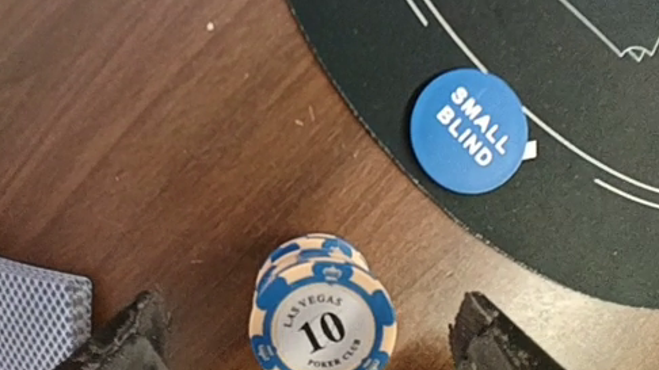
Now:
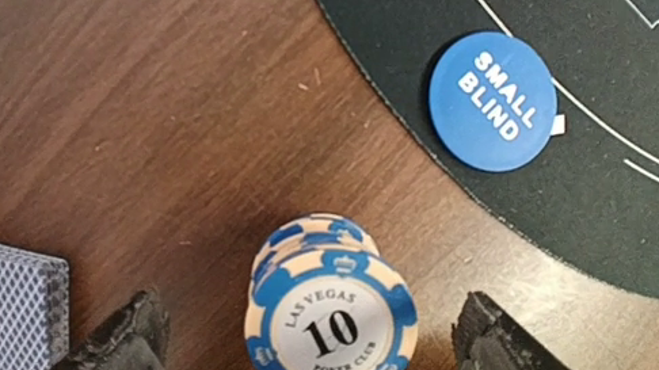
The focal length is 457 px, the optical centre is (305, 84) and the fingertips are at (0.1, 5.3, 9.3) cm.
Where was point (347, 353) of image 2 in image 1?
[336, 349]
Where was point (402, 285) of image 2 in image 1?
[381, 290]
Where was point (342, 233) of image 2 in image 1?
[333, 249]
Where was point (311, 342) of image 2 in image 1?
[305, 339]
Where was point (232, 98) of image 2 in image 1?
[236, 133]
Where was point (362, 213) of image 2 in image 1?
[353, 233]
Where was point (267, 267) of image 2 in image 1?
[268, 278]
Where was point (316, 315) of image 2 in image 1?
[309, 316]
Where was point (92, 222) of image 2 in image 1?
[113, 244]
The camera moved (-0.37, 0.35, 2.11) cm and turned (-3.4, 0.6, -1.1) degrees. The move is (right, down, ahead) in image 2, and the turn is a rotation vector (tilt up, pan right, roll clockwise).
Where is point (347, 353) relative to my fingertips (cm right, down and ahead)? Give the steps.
Same point in image 1: (336, 349)
Lens distortion: too large to triangulate
Depth ≈ 9.2 cm
Right of the camera ≈ 1.0 cm
Down from the camera ≈ 6.1 cm
Offset = (right, down, depth) - fingertips = (1.0, 6.1, 9.2) - (0.1, 5.3, 9.3) = (0.9, 0.8, -0.1) cm
If I closed now, would that point be between the fingertips? yes
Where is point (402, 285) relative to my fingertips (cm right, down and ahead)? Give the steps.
Same point in image 1: (381, 290)
Lens distortion: large, but it has little effect on this depth
With the camera's turn undone = (381, 290) rotated by (3.4, -0.6, 1.1) degrees = (371, 259)
Disparity in x = 371 - 402 = -31 px
Pixels from centre = 371 - 305 = 66 px
Depth = (focal length × move right - pixels from centre × move ahead) / disparity = (457 × (-0.37) - 66 × 2.11) / (-31) = (-169.09 - 139.26) / (-31) = -308.35 / (-31) = 9.9 cm
Right of the camera ≈ 2.3 cm
Down from the camera ≈ 4.8 cm
Offset = (right, down, depth) - fingertips = (2.3, 4.8, 9.9) - (0.1, 5.3, 9.3) = (2.2, -0.5, 0.6) cm
If I closed now, would that point be between the fingertips? maybe
